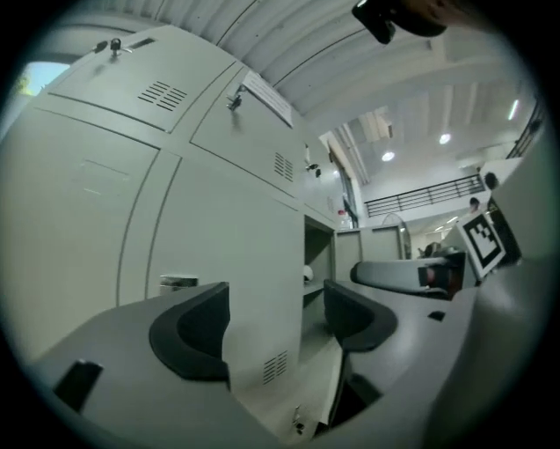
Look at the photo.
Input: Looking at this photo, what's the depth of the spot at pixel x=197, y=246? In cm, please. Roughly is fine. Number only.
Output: 15
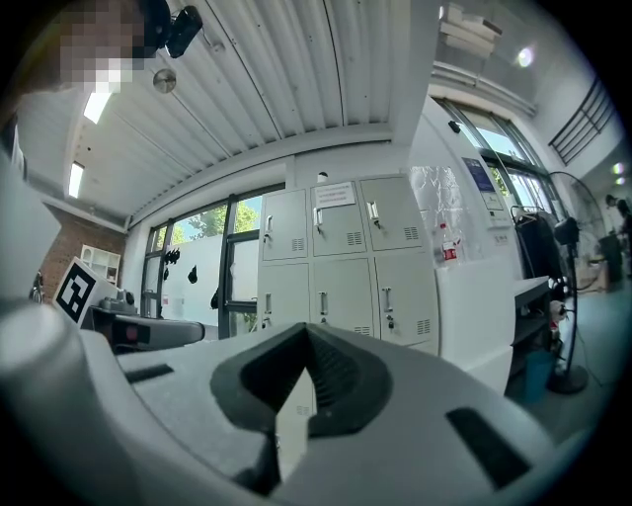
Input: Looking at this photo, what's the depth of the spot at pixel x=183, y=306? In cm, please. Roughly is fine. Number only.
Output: 127
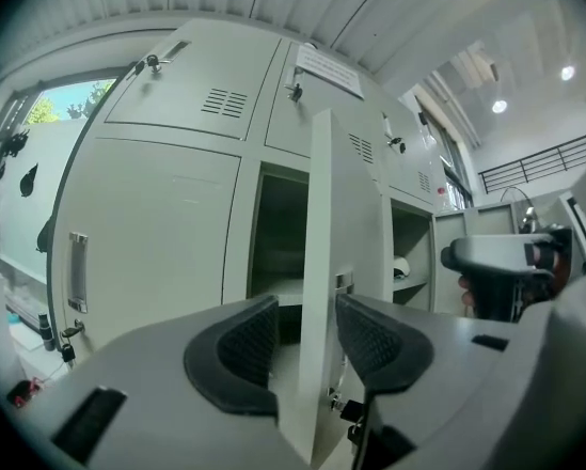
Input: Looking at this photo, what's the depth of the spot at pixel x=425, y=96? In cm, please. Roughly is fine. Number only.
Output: 225
